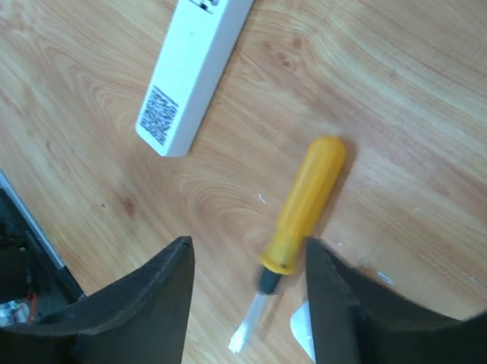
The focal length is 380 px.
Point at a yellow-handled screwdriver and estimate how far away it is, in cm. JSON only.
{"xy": [303, 207], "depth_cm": 18.8}
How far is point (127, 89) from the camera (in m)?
0.282
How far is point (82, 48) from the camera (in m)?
0.311
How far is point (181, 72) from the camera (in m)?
0.217
